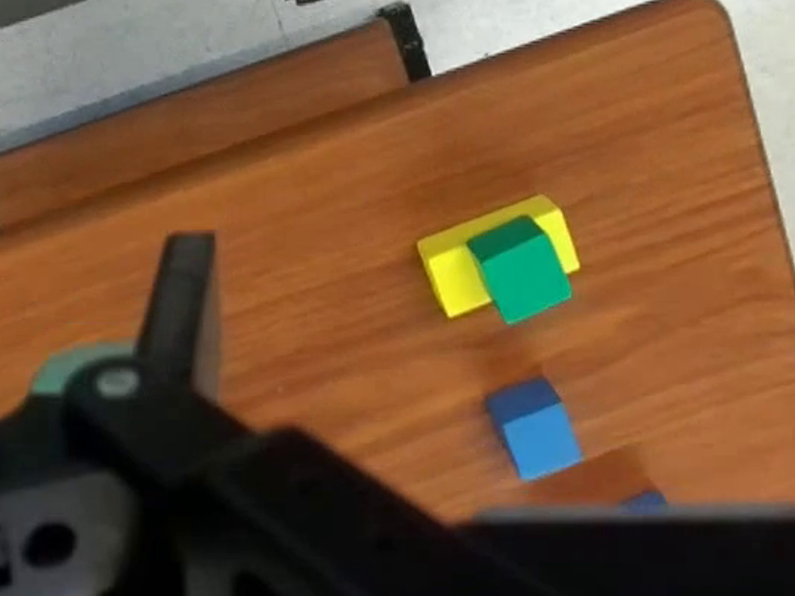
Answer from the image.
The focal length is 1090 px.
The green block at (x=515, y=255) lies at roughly 43.1 centimetres from the camera.
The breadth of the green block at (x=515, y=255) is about 3.0 centimetres.
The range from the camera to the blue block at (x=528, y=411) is 48.2 centimetres.
